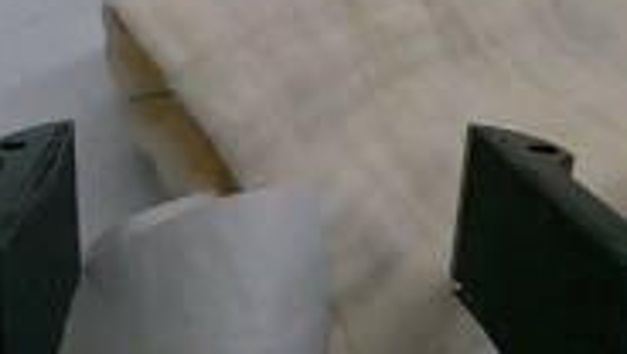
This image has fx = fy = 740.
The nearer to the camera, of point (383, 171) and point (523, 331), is point (523, 331).
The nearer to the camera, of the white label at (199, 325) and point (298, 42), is the white label at (199, 325).
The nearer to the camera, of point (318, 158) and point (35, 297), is point (35, 297).
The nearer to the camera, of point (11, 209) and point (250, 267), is point (11, 209).
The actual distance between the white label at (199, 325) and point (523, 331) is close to 3.7 cm.
